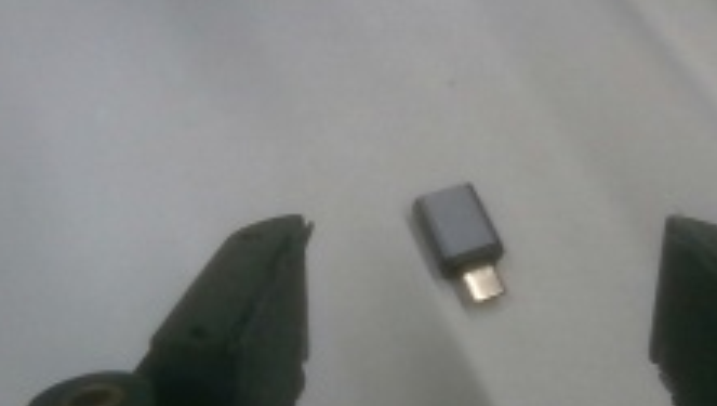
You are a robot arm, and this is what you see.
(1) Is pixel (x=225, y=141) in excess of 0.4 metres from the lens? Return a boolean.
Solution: False
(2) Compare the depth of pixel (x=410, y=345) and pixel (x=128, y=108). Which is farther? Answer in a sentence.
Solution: The farther one is pixel (x=128, y=108).
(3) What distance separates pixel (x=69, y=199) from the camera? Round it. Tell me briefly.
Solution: Somewhere near 0.16 metres.
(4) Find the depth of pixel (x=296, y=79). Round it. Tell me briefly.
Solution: Approximately 0.18 metres.
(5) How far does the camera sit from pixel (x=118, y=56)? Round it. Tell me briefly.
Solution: About 0.18 metres from the camera.
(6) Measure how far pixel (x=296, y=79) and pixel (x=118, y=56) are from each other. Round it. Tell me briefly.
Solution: About 0.04 metres.
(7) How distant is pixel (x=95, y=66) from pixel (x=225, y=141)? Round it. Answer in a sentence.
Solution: That's roughly 0.04 metres.
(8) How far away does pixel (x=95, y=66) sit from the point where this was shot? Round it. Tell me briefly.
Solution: 0.18 metres, roughly.
